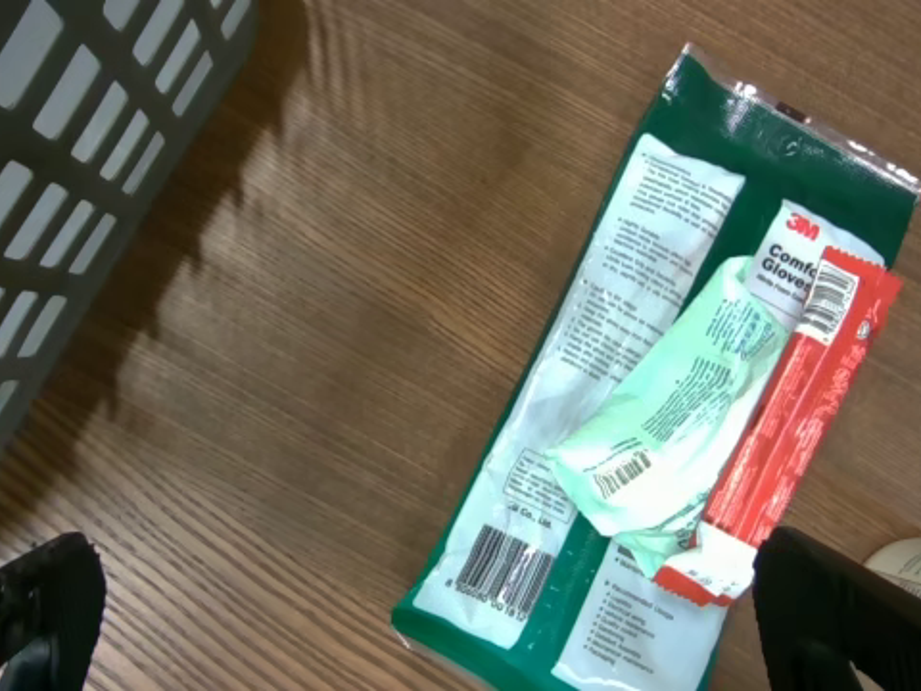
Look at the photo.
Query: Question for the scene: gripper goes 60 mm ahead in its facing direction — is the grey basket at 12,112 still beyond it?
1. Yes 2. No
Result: 1
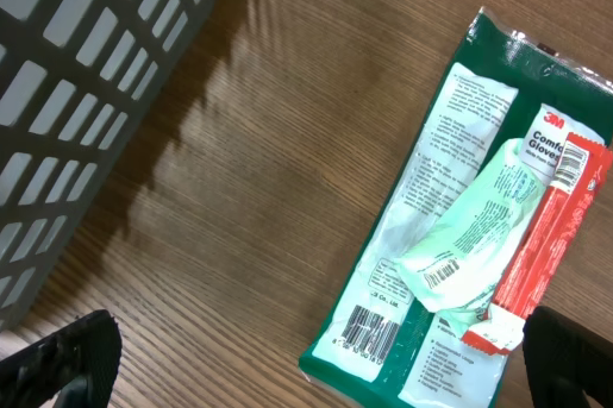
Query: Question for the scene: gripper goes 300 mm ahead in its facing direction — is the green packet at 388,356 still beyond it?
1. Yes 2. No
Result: 2
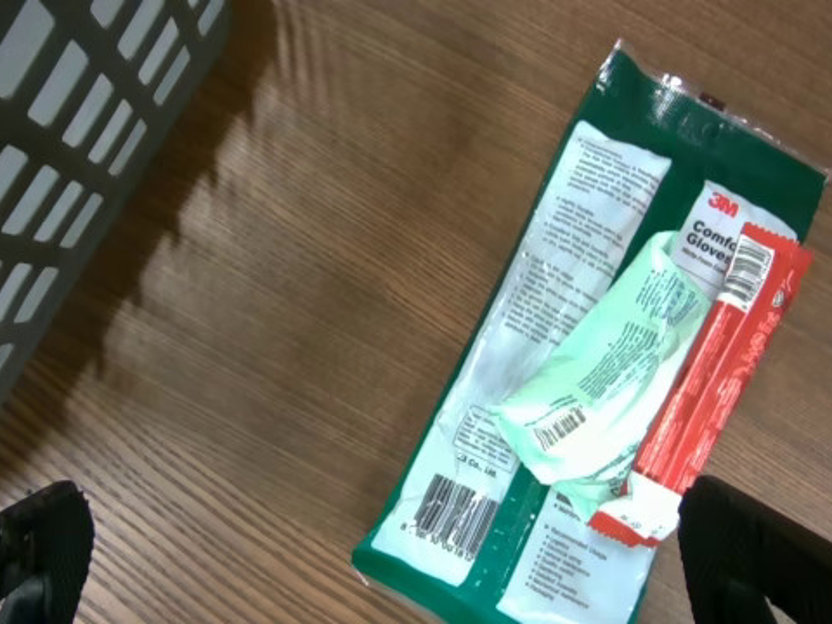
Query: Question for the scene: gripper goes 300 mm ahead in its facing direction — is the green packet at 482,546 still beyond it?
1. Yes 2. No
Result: 2
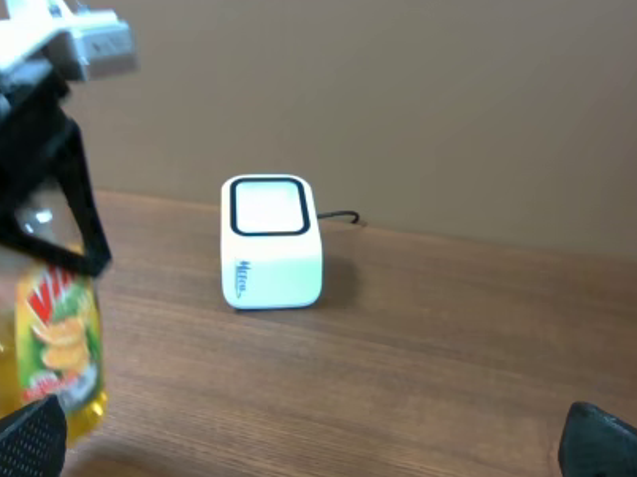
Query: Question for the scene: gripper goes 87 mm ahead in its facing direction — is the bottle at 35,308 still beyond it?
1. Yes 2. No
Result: 1
